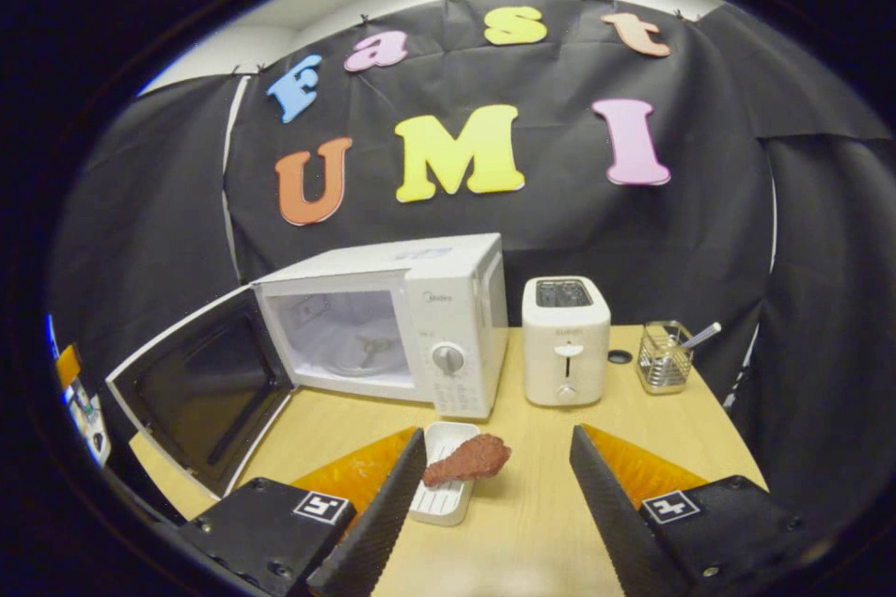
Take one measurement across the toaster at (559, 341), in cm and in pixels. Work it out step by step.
Physical span: about 12.1 cm
Opposite edges: (523, 341), (608, 341)
Apparent span = 608 - 523 = 85 px
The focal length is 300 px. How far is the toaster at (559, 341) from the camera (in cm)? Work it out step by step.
Distance = focal length * physical span / apparent span = 300 * 12.1 / 85 = 42.7 cm
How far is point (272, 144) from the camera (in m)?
0.629
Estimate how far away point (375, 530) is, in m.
0.065
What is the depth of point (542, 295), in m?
0.495
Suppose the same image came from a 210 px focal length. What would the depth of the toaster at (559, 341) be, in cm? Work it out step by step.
Distance = focal length * physical span / apparent span = 210 * 12.1 / 85 = 29.9 cm
